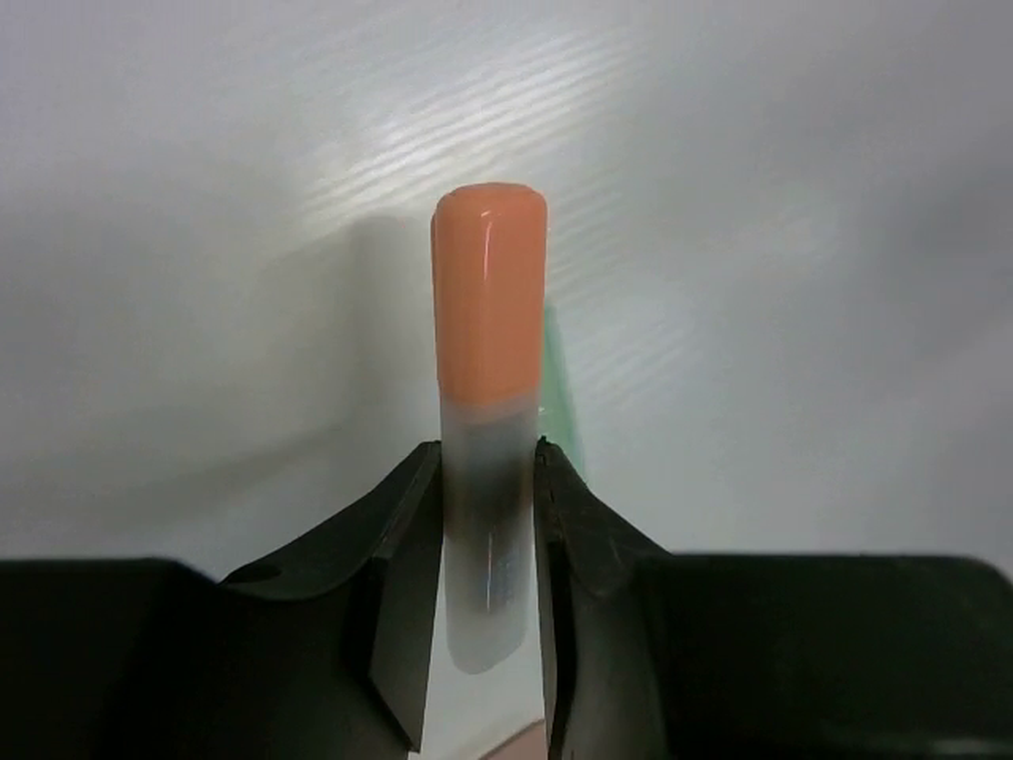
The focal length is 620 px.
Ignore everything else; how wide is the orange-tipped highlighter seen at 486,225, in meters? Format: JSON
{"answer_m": 0.020}
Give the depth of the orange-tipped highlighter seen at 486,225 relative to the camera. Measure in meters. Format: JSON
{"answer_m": 0.109}
